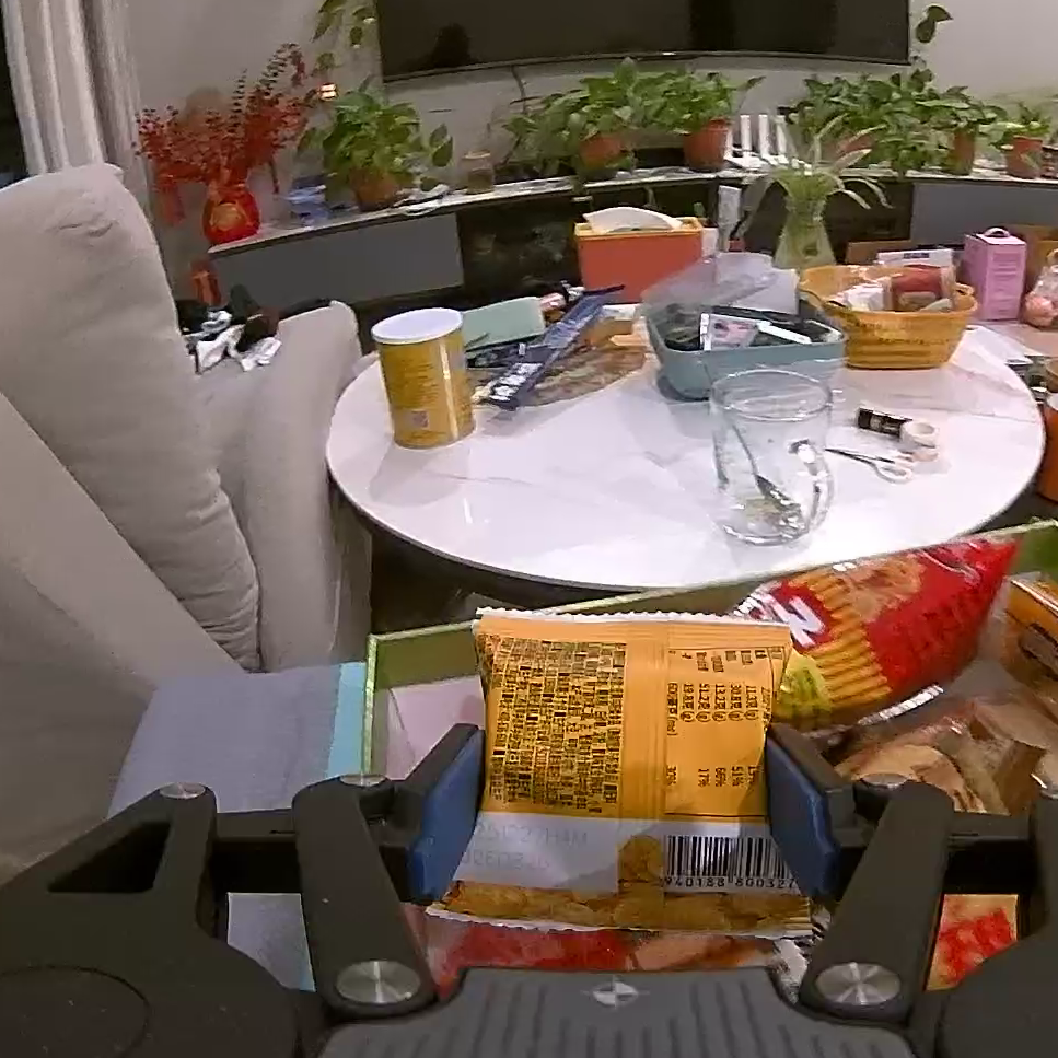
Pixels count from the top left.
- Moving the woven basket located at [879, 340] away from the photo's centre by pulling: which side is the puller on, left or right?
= right
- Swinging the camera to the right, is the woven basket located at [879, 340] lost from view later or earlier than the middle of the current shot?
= later
